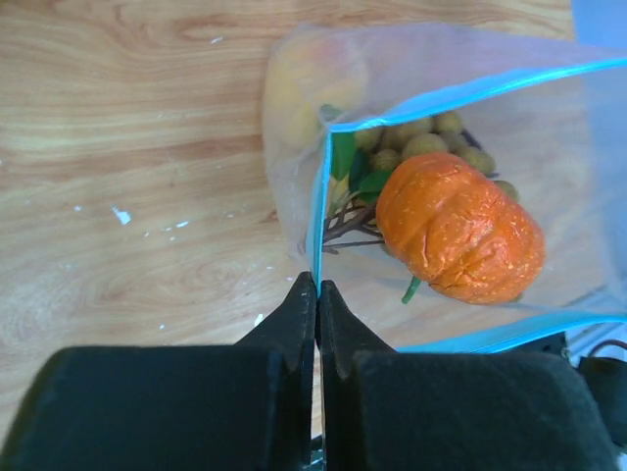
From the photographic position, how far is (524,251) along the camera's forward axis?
15.5cm

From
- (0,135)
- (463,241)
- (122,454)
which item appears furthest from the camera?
(0,135)

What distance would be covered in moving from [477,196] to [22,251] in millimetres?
277

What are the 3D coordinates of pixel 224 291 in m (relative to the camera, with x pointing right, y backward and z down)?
(-0.076, -0.308, 0.043)

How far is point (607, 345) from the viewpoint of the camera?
0.540m

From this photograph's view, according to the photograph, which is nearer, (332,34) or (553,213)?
(332,34)

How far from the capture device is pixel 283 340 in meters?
0.084

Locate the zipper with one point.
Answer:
(317, 196)

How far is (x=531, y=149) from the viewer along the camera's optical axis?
0.491m

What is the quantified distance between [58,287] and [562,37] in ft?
2.166

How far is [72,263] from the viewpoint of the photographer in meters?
0.261

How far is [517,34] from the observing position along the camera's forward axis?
0.479 meters

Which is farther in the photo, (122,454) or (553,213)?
(553,213)

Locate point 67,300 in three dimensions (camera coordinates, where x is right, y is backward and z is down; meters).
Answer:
(-0.173, -0.259, 0.042)

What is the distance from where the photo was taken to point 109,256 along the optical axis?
0.271 meters

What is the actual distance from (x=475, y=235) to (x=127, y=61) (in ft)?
0.893

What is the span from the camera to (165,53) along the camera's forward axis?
29.0 centimetres

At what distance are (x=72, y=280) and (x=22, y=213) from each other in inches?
2.10
